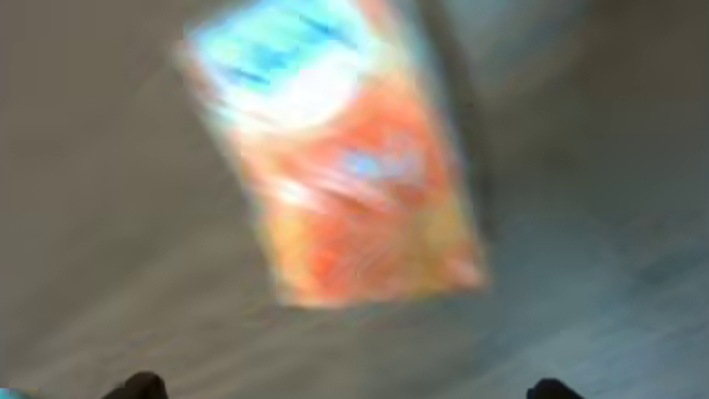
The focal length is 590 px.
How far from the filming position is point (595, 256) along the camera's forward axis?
0.152 metres

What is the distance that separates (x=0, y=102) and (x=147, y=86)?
5.9 cm

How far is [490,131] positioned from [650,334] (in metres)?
0.070

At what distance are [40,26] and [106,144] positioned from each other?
0.039 meters

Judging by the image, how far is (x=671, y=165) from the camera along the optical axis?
0.138 metres

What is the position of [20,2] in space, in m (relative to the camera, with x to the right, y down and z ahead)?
(-0.099, -0.059, 0.173)

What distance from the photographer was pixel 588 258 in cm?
15.3

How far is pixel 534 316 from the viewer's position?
0.164 m

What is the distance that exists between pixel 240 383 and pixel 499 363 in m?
0.092

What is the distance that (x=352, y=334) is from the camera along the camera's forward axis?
0.185 metres

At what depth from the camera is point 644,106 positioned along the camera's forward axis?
134mm

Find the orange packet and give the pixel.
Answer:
[343,138]

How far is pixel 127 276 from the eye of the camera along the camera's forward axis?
0.670ft

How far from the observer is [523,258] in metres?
0.158

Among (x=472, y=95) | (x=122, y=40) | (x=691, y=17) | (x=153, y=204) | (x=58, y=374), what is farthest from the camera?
(x=58, y=374)

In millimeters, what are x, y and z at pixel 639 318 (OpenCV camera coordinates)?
(75, 31, 155)

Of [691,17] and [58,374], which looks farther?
[58,374]

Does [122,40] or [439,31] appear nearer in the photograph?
[439,31]
